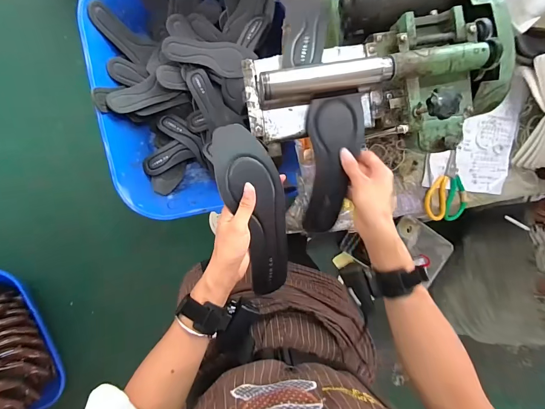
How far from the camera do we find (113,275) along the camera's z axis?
1.536 metres

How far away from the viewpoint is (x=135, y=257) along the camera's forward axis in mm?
1563

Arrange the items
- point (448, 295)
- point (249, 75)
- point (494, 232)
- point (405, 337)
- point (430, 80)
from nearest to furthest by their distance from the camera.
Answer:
point (405, 337) → point (249, 75) → point (430, 80) → point (494, 232) → point (448, 295)

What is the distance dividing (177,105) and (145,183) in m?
0.226

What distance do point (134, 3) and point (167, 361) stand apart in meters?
0.797

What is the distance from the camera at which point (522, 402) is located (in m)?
1.588

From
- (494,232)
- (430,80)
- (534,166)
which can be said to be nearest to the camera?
(430,80)

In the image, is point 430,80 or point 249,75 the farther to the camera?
point 430,80

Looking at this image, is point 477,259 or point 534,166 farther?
point 477,259

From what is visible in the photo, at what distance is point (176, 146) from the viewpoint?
83.7 centimetres

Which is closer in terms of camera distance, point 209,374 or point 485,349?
point 209,374

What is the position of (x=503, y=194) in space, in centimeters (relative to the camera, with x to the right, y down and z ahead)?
(55.4, -2.5, 79.7)

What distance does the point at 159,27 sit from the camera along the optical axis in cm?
79.8

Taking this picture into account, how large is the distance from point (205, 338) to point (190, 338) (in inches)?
0.74

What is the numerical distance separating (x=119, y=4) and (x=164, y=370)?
2.622 ft

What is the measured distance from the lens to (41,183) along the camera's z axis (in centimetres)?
158.1

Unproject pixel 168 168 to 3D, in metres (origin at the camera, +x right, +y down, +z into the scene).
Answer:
(-0.283, -0.098, 0.829)

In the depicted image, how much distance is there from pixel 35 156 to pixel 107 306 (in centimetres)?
87.9

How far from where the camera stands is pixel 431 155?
728mm

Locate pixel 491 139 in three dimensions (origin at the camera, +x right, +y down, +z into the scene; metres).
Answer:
(0.495, -0.149, 0.749)

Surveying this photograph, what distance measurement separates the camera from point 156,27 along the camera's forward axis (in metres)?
0.794

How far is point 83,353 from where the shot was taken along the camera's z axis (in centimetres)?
142.0

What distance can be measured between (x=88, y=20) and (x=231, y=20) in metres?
0.330
